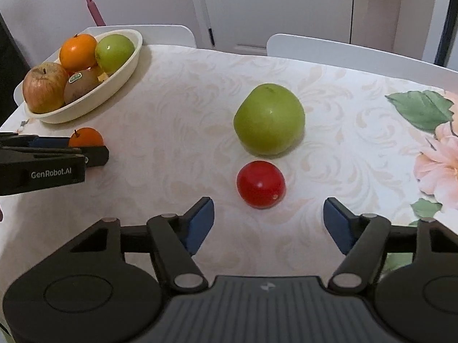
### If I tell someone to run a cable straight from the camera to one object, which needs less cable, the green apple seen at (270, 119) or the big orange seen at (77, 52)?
the green apple

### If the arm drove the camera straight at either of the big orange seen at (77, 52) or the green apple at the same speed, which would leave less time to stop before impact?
the green apple

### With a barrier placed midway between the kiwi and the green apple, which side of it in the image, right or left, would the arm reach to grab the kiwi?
left

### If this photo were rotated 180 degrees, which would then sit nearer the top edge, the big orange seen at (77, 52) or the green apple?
the green apple

